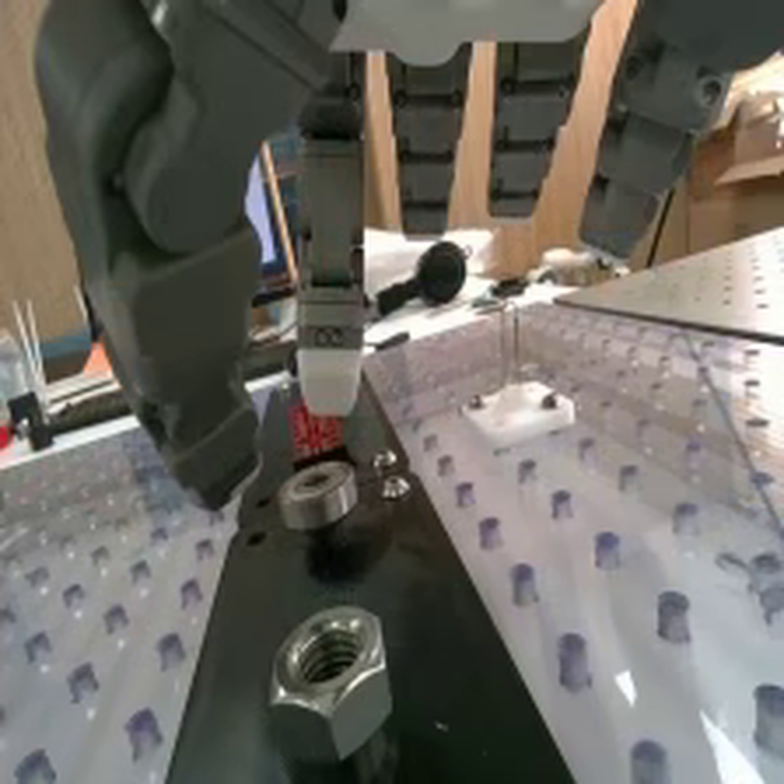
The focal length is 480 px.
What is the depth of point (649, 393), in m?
0.208
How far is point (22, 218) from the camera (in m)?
2.343
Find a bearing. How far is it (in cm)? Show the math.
Pixel: (320, 512)
Edges: (281, 497), (355, 497)
Span in pixels = 355 - 281 = 74 px
Actual span ≈ 2.2 cm
Depth = focal length · actual span / span in pixels = 480 · 2.2 / 74 = 14.3 cm
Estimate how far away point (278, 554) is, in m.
0.150
